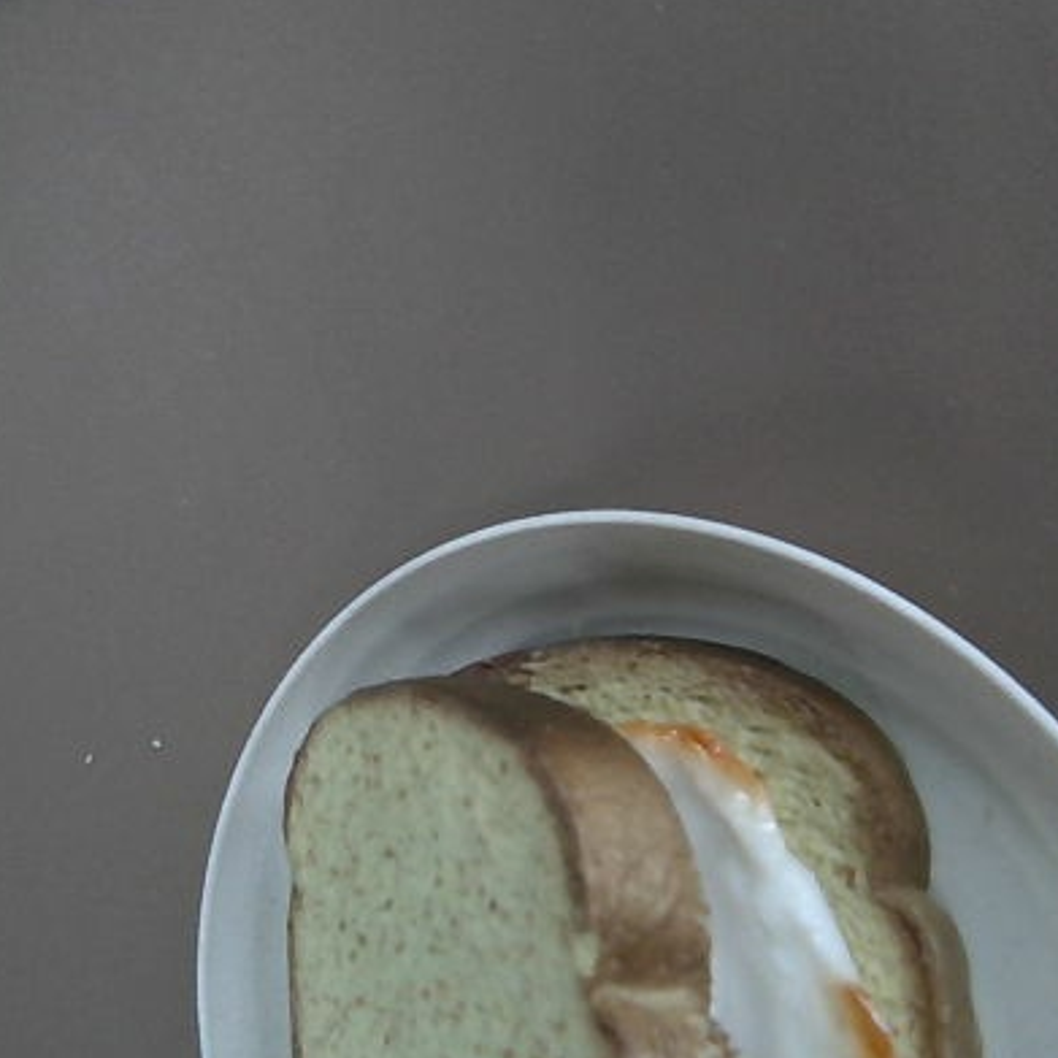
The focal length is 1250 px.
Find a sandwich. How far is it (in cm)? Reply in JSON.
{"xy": [629, 991], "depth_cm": 15.7}
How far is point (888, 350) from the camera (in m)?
0.205
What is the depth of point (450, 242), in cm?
25.5
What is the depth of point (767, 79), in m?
0.214
